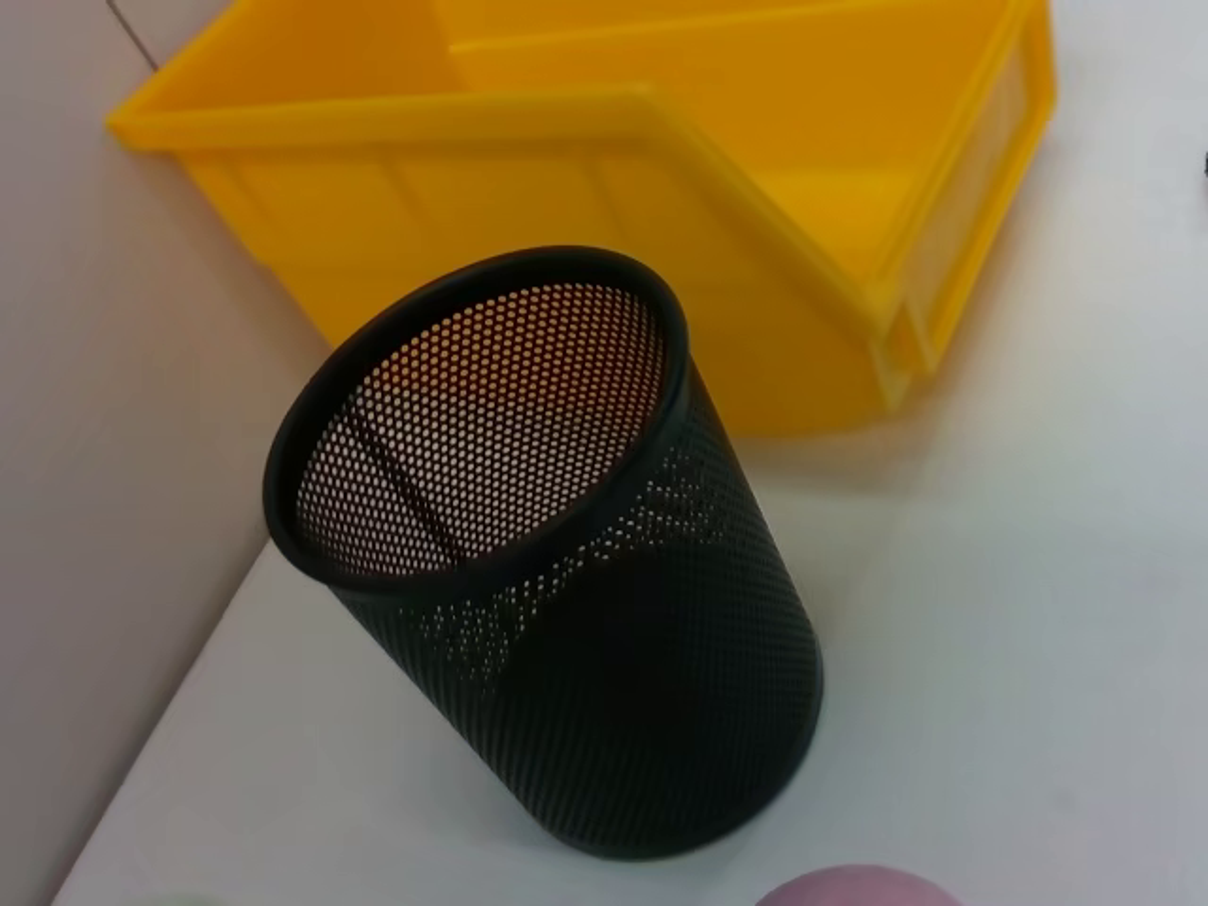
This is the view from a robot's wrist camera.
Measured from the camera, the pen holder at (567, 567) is 18.3 centimetres away.
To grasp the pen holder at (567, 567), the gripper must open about 7.6 centimetres.
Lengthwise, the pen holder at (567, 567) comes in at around 13.0 centimetres.
